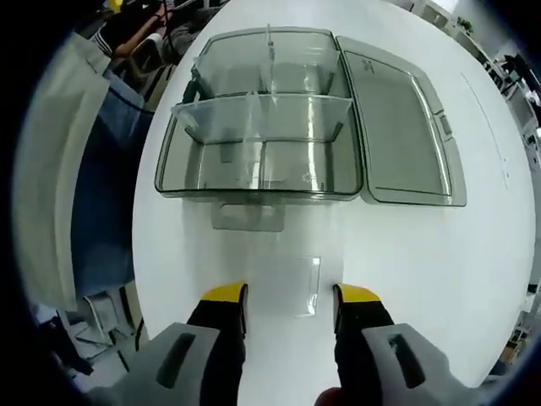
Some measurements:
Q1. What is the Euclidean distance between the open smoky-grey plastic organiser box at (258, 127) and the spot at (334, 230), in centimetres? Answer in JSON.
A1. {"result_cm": 9.3}

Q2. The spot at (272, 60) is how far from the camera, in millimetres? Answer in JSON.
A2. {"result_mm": 147}

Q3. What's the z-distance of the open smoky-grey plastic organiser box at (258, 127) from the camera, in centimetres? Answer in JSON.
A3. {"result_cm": 11.8}

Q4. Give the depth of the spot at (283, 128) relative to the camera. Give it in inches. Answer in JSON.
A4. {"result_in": 4.7}

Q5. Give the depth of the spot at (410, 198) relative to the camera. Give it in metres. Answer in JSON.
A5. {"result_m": 0.093}

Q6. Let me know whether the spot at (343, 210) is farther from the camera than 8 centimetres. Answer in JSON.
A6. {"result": true}

